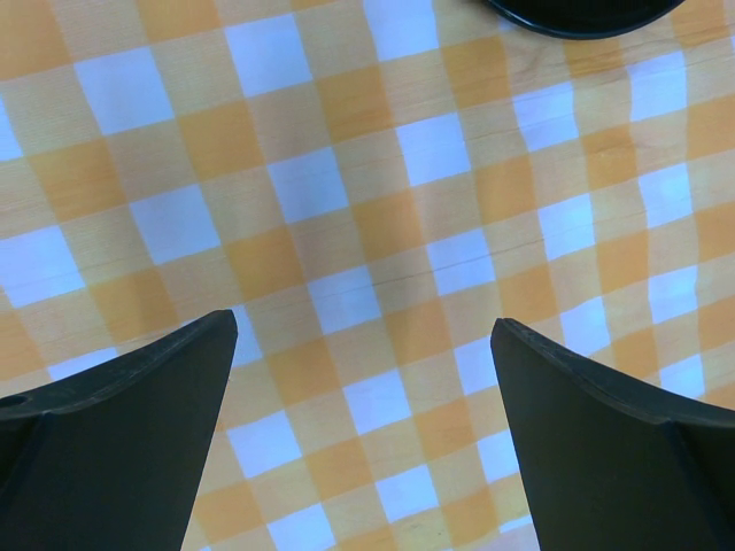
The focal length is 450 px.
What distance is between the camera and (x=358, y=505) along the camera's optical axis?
0.697 feet

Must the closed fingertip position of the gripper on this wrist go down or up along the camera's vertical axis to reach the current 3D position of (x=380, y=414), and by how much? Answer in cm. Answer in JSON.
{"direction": "down", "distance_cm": 4.6}

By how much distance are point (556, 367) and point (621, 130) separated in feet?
0.48

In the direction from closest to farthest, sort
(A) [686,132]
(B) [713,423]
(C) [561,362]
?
1. (B) [713,423]
2. (C) [561,362]
3. (A) [686,132]

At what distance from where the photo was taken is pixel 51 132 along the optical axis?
15.9 centimetres

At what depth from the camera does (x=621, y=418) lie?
0.07 metres

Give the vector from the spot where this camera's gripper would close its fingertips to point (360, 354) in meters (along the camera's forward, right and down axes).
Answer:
(0.048, -0.001, 0.017)

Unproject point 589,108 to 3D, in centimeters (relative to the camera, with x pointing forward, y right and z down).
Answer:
(19.2, 9.5, -7.2)

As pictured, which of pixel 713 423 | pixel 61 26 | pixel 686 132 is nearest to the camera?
pixel 713 423

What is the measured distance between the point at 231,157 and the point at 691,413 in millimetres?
159

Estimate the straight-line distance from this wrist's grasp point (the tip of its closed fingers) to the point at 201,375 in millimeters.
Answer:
52

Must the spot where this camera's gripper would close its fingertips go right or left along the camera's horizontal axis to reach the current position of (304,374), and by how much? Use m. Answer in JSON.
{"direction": "left", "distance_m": 0.025}

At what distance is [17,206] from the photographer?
6.36 inches

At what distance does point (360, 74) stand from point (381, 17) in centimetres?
2.2

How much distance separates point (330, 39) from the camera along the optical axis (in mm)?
168

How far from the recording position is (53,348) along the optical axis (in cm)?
17.3

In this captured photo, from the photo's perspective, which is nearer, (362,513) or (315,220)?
(315,220)

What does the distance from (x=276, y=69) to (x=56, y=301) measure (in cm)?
12.1

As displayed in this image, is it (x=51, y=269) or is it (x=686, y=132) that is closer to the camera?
(x=51, y=269)

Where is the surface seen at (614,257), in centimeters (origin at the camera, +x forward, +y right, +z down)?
(20.9, 11.5, -0.8)

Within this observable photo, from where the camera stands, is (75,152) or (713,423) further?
(75,152)

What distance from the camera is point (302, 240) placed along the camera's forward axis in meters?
0.18

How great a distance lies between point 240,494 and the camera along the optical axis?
7.86 inches

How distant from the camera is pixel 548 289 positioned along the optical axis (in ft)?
0.68

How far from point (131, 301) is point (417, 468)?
148mm

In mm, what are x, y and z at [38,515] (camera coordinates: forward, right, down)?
(66, -49, 36)

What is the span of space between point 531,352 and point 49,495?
10.3 cm
